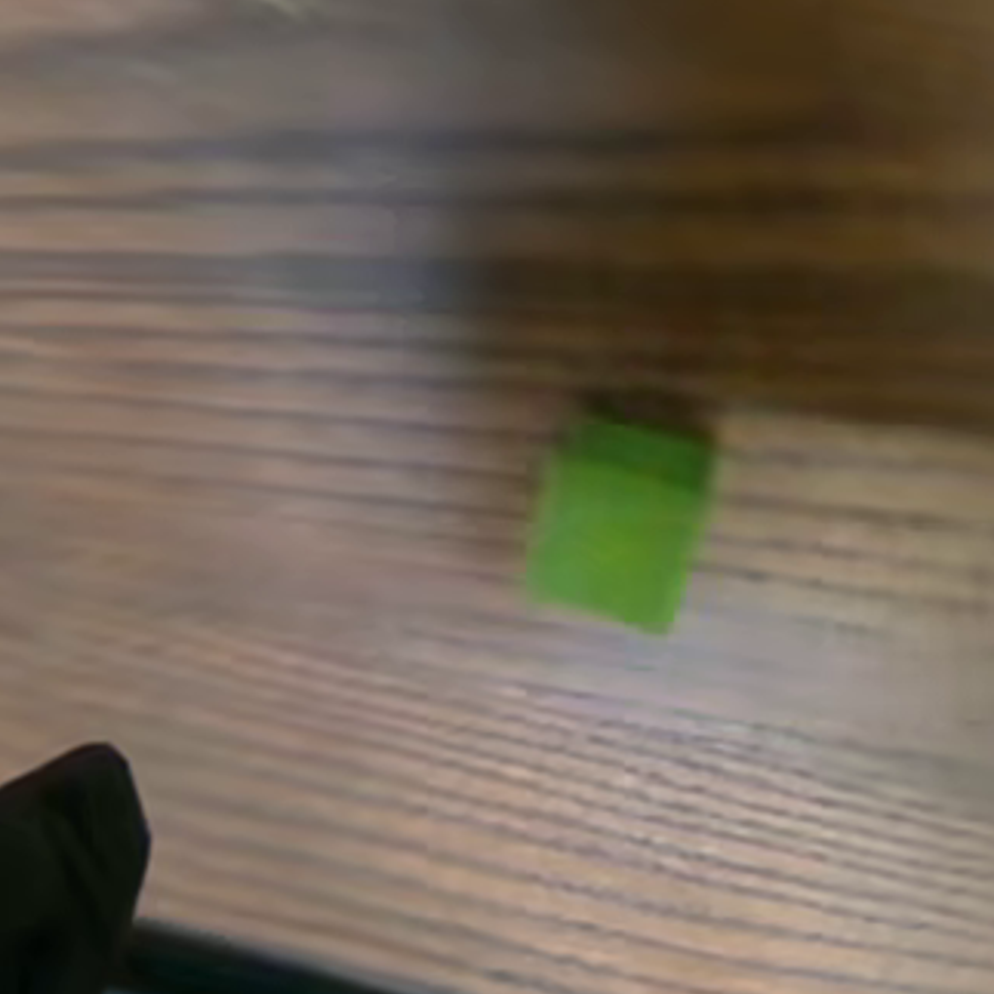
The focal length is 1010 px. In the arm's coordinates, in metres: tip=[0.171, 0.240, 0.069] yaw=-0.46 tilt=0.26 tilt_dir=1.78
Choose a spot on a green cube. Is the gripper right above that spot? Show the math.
Green cube: at (620, 521)
Where the gripper would land: (692, 578)
Gap right in the picture ≈ -0.012 m
Gap up in the picture ≈ 0.009 m
Picture right, in the arm's axes = (cos(yaw), sin(yaw)) = (cos(-0.46), sin(-0.46)) = (0.896, -0.444)
Picture up, in the arm's axes = (-sin(yaw), cos(yaw)) = (0.444, 0.896)
Move = gap right · picture right + gap up · picture up = -0.012 · (0.896, -0.444) + 0.009 · (0.444, 0.896) = (-0.007, 0.013) m
New position = tip + move = (0.171, 0.240) + (-0.007, 0.013) = (0.164, 0.253) m
Length of the move = √((-0.007)² + 0.013²) = 0.015 m
Lined up (within 0.02 m)? 0.015 < 0.02, so yes
